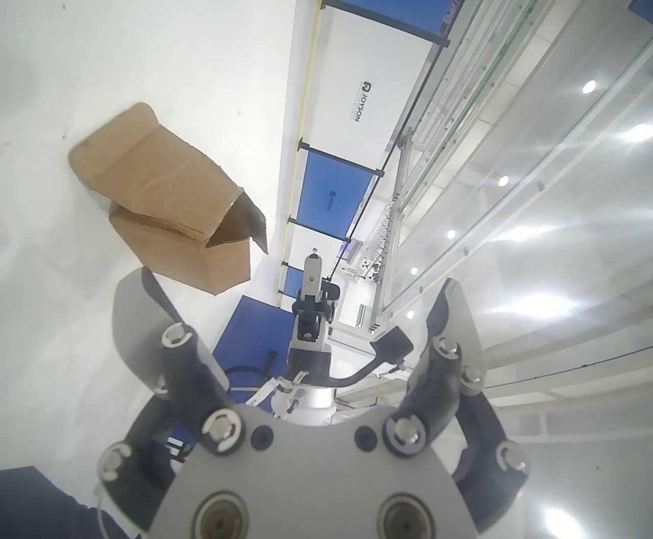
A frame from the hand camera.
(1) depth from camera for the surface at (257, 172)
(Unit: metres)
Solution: 0.47 m or so.
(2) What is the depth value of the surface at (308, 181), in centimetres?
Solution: Approximately 378 cm.
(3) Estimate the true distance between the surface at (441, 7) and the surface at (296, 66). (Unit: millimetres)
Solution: I get 1336 mm.
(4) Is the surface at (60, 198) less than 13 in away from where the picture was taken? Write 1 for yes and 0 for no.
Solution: 1
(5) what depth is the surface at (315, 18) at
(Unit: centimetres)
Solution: Maybe 212 cm.
